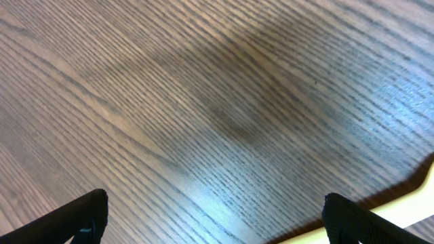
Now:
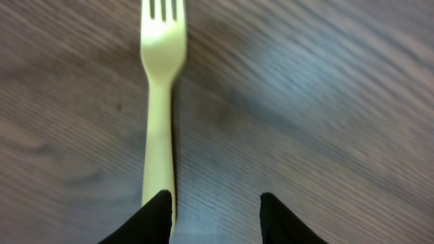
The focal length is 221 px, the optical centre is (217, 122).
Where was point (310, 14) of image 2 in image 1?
out of view
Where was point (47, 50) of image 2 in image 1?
[308, 168]
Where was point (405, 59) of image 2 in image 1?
out of view
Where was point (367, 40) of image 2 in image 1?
out of view
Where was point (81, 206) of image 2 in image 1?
out of view
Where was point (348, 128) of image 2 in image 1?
out of view
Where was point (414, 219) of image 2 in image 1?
out of view
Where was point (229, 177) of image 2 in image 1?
out of view
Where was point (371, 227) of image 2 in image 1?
out of view
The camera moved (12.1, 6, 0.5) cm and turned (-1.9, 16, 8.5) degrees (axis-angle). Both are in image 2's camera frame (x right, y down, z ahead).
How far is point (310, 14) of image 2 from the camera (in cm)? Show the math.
Same point in image 1: out of view, so can't triangulate
Depth: about 12.1 cm
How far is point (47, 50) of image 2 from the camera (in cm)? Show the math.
Same point in image 1: (308, 168)
Lens distortion: small
With the camera's turn undone = (308, 168) rotated by (1.9, -16, -8.5) degrees = (246, 149)
Disparity in x = 246 - 47 = 199 px
Pixels from centre = 246 - 217 = 29 px
Depth = (focal length * move right - pixels from centre * move ahead) / disparity = (221 * 12.1 - 29 * 0.5) / 199 = (2674.1 - 14.5) / 199 = 2659.6 / 199 = 13.4 cm
